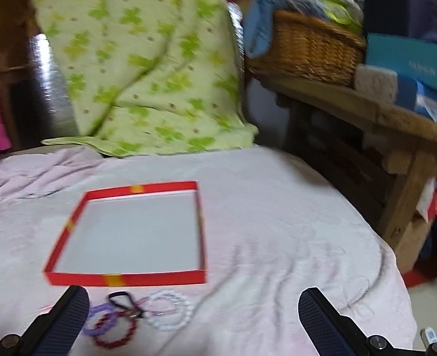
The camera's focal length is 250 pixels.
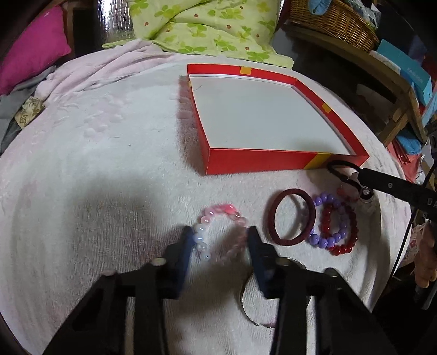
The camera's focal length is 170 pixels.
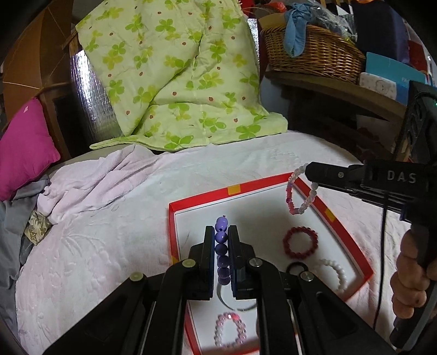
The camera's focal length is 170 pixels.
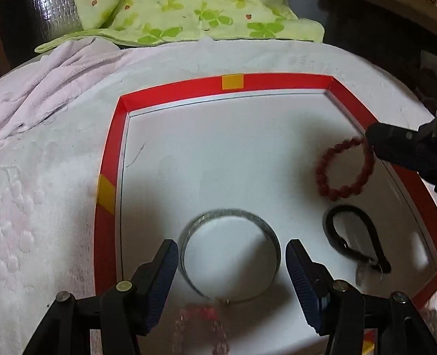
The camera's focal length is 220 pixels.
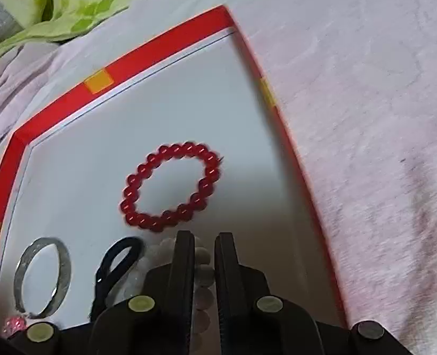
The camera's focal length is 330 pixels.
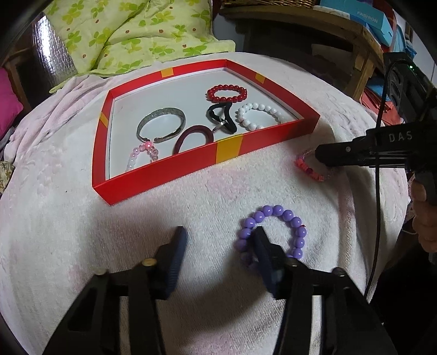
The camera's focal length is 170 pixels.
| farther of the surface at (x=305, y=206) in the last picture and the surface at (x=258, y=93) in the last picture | the surface at (x=258, y=93) in the last picture |
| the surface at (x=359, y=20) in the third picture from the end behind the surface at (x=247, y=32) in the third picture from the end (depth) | 200 millimetres |
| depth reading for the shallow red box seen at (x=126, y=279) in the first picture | 326 millimetres |
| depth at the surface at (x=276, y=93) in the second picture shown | 286 millimetres |
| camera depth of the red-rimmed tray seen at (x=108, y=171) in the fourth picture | 156 millimetres |
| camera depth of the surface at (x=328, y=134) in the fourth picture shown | 205 millimetres |
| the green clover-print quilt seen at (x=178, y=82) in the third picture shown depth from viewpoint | 640 millimetres |
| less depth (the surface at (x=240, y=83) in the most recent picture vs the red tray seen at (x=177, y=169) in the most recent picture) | the red tray seen at (x=177, y=169) in the most recent picture |
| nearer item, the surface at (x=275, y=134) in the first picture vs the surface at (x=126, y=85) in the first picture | the surface at (x=126, y=85) in the first picture |
